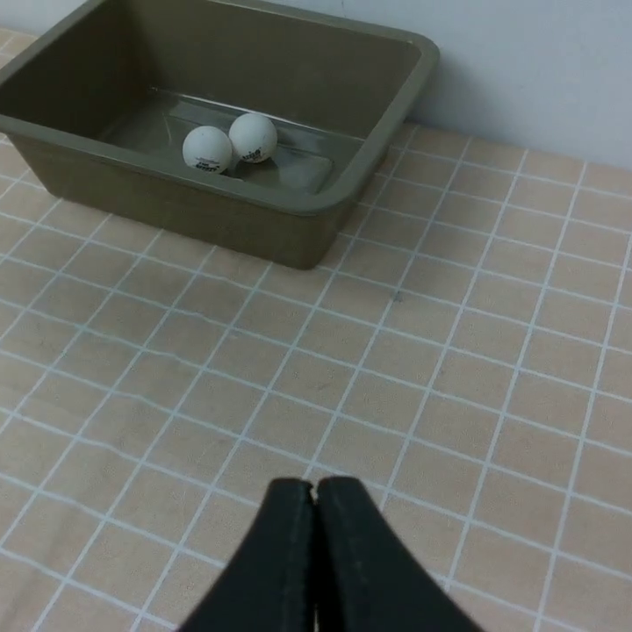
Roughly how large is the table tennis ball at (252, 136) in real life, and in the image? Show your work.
Physical span: about 4.0 cm
Edges: (242, 115), (264, 159)
Span in the image = sqrt((264 - 242)^2 + (159 - 115)^2) = 49 px
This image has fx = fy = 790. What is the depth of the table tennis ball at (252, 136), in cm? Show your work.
Depth = focal length * physical span / span in the image = 790 * 4.0 / 49 = 64.5 cm
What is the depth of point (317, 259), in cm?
58.2
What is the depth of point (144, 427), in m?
0.502
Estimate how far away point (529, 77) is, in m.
0.632
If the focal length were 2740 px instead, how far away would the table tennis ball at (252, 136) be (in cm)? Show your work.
Depth = focal length * physical span / span in the image = 2740 * 4.0 / 49 = 223.7 cm
